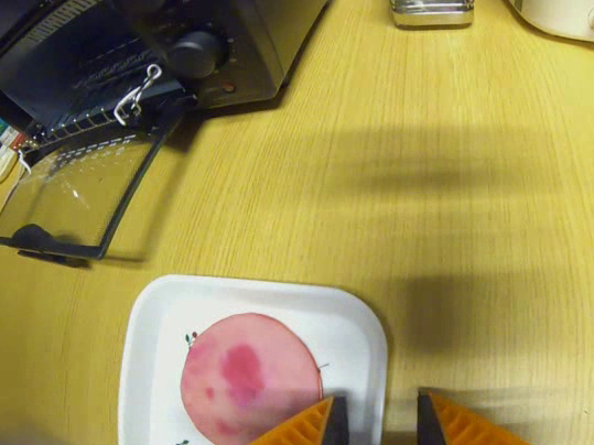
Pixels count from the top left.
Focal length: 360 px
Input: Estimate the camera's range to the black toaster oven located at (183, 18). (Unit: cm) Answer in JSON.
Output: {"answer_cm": 16.9}
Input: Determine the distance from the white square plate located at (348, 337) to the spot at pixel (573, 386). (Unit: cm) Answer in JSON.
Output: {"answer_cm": 11.7}
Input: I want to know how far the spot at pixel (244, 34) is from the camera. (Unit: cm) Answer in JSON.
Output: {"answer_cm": 18.4}
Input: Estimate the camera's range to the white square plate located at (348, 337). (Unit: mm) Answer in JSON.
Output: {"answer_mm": 162}
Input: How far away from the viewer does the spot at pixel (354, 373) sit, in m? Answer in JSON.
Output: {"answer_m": 0.152}
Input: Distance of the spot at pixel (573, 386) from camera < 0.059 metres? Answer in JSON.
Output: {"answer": false}
